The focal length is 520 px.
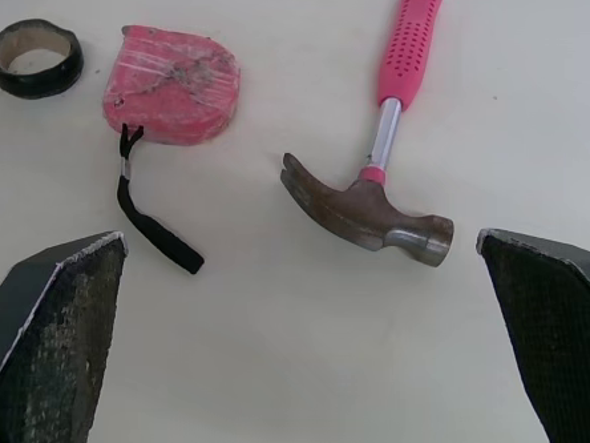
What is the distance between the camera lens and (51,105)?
234mm

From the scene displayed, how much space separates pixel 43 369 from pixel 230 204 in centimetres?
15.7

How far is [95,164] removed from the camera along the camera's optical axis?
0.721ft

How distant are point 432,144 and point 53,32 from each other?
188mm

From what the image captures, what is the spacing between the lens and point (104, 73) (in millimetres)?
248

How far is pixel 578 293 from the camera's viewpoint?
74 millimetres

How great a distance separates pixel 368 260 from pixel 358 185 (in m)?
0.031

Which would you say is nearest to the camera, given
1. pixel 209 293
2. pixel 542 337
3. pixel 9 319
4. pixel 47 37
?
pixel 9 319

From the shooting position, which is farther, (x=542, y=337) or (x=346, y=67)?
(x=346, y=67)

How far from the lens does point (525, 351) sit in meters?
0.089

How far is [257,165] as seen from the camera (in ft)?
0.756

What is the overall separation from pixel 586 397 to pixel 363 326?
0.120m

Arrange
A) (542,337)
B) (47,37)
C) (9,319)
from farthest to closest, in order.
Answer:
(47,37)
(542,337)
(9,319)

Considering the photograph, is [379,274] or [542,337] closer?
[542,337]

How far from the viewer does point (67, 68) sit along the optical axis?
0.233 meters

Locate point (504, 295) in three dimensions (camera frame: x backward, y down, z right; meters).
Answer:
(-0.097, 0.014, 0.038)

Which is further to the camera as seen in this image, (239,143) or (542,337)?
(239,143)

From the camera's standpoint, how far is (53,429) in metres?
0.065

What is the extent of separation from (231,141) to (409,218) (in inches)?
3.42

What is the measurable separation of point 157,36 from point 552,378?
0.220 metres

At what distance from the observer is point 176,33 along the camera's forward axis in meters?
0.243

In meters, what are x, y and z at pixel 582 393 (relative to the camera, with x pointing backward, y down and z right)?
(-0.073, 0.023, 0.039)

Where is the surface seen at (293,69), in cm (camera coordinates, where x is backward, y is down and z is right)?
(-26.4, -7.7, -0.1)
